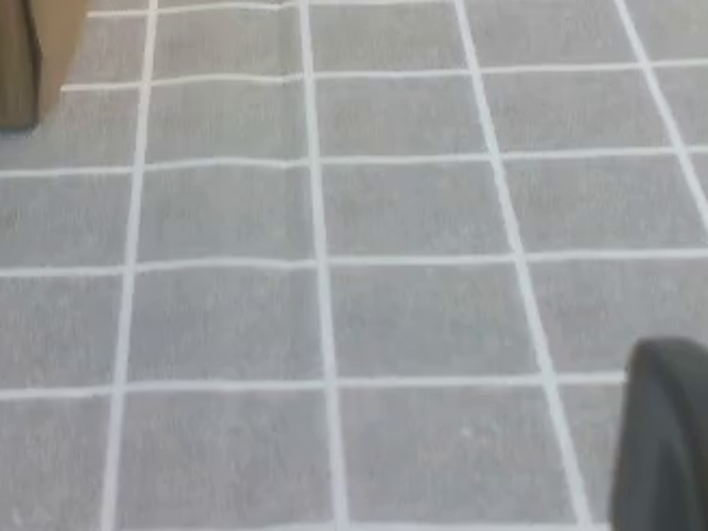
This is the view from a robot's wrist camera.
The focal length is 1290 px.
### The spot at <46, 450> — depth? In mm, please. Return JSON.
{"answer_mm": 279}

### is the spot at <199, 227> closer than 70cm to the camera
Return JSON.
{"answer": true}

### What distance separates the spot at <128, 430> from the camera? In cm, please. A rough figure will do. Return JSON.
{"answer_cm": 28}

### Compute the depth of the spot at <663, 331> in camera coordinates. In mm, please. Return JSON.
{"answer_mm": 309}

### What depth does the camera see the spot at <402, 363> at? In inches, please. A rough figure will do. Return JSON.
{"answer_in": 12}

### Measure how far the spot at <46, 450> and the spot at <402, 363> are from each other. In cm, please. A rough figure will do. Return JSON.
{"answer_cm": 8}

